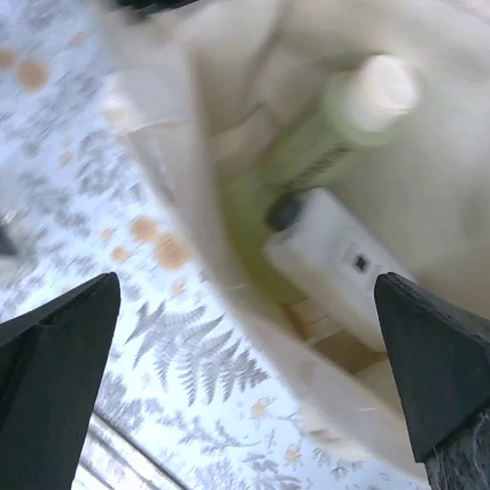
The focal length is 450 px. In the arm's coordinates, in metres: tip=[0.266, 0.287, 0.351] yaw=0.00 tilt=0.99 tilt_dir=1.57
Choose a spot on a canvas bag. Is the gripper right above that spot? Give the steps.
Canvas bag: pixel (487, 197)
Where the gripper would land: (251, 273)
Offset right in the picture ≈ 0.176 m
Offset up in the picture ≈ 0.057 m
Picture right, in the arm's axes = (cos(yaw), sin(yaw)) = (cos(0.00), sin(0.00)) = (1.000, 0.000)
Picture up, in the arm's axes = (-sin(yaw), cos(yaw)) = (0.000, 1.000)
Move = offset right × picture right + offset up × picture up = 0.176 × (1.000, 0.000) + 0.057 × (0.000, 1.000) = (0.176, 0.057) m
Target = tip + move = (0.266, 0.287) + (0.176, 0.057) = (0.442, 0.344) m
Distance to move = √(0.176² + 0.057²) = 0.185 m
Lined up (within 0.02 m)? 0.185 ≥ 0.02, so no
